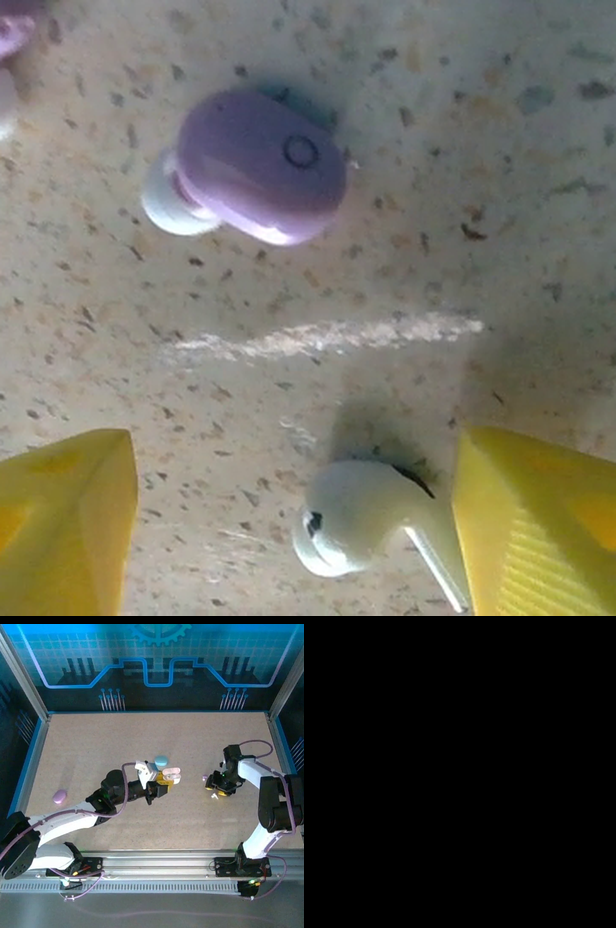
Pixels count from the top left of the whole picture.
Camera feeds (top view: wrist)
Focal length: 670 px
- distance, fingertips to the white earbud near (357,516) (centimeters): 1.7
